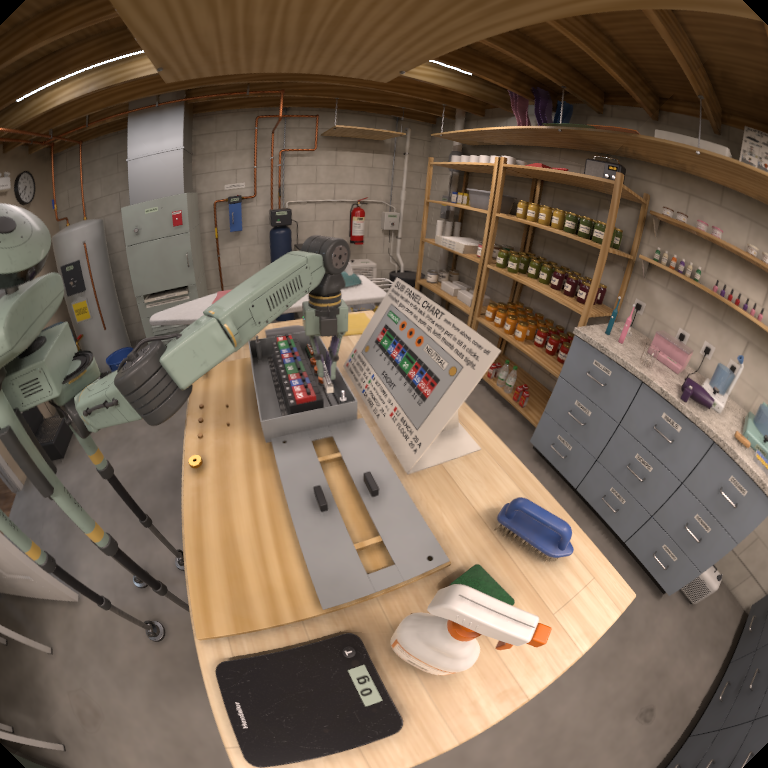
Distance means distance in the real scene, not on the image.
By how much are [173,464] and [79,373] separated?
139.3cm

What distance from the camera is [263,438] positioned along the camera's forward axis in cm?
65.0

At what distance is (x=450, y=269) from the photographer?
3.01 meters

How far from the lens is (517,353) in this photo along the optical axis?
2551 mm

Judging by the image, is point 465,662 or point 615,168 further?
point 615,168

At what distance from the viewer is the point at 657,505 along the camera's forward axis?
3.293ft

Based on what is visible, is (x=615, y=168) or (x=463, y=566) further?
(x=615, y=168)

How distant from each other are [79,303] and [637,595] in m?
4.39

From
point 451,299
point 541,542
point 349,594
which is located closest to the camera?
point 349,594

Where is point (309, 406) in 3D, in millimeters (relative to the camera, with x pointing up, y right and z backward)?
(-49, -162, -674)

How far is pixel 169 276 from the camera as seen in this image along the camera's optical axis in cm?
203.1

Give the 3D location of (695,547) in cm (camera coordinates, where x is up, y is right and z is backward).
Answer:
(-73.1, 139.4, -78.1)

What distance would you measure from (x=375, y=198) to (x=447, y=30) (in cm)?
278.3

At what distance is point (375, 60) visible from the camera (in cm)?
71.7

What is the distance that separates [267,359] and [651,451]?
1598 millimetres

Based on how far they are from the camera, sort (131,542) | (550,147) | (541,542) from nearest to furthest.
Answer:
1. (541,542)
2. (131,542)
3. (550,147)

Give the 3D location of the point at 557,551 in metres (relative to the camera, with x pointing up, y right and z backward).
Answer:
(-0.291, 0.301, -0.439)

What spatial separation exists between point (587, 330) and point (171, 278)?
9.417 feet

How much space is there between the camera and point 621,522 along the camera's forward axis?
3.924ft

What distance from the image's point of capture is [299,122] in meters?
2.24

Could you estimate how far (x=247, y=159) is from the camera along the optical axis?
227.2 cm

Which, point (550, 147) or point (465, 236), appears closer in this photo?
point (550, 147)

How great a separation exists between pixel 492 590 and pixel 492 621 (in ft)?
0.90
